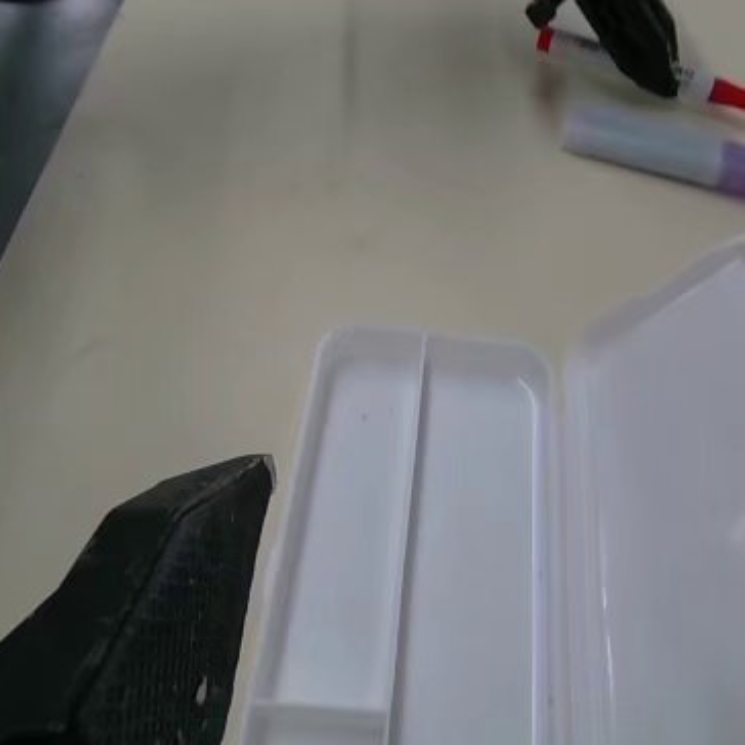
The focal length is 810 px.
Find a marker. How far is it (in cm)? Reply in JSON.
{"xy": [604, 134], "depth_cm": 40.1}
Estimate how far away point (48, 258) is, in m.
0.33
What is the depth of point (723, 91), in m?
0.44
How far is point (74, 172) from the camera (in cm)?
35.9
